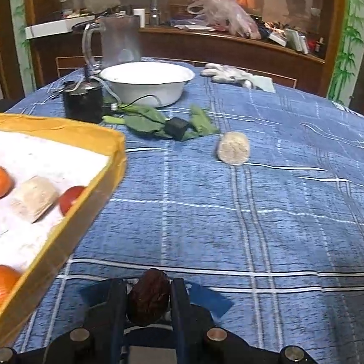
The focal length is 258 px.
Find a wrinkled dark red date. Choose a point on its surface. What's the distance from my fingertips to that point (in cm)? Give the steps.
Where the fingertips would meet: pixel (147, 286), depth ≈ 13.1 cm
Wrinkled dark red date: pixel (149, 302), depth ≈ 11.5 cm
Forward = object depth - fingertip depth = 11.5 - 13.1 = -1.6 cm
Right of the fingertips ≈ 0.1 cm
Down from the fingertips ≈ 0.4 cm
Straight-line distance = sqrt(forward^2 + right^2 + down^2) = sqrt((-1.6)^2 + 0.1^2 + 0.4^2) = 1.7 cm
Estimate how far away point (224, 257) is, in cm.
19.4
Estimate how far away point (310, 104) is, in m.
0.444
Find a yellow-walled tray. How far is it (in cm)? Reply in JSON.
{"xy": [84, 204], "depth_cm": 18.2}
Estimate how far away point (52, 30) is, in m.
0.756
